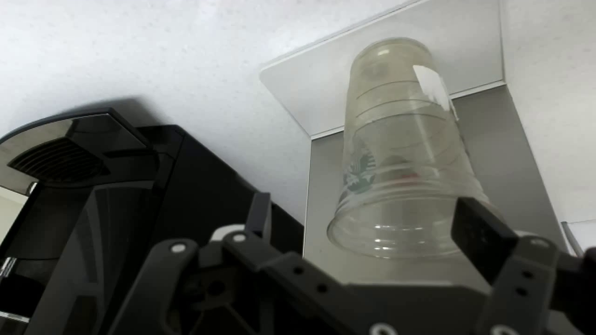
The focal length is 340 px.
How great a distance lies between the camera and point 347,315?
0.073 m

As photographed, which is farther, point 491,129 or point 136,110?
point 136,110

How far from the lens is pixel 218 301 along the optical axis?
116mm

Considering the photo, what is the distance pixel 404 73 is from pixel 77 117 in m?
0.301

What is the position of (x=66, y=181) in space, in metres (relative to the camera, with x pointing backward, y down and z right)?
(-0.429, 0.015, -0.291)

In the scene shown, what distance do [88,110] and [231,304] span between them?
11.61 inches

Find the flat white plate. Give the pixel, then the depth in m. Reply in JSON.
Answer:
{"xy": [305, 89], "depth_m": 0.304}

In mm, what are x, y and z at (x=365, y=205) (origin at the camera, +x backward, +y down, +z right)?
(-178, 19, 34)

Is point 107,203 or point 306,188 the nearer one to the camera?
point 107,203

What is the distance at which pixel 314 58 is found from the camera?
0.279m

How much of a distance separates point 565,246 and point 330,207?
163 mm

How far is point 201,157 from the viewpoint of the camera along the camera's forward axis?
41.2 cm

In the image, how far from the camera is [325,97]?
12.22 inches

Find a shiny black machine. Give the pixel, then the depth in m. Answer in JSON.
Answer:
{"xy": [200, 191], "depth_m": 0.398}

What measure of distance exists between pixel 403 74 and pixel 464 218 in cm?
11.4

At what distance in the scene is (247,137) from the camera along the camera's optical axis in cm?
40.5

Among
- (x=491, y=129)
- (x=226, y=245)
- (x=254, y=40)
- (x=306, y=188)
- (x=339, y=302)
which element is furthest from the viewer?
(x=306, y=188)

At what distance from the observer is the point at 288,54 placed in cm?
30.2

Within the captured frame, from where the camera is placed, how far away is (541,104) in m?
0.324
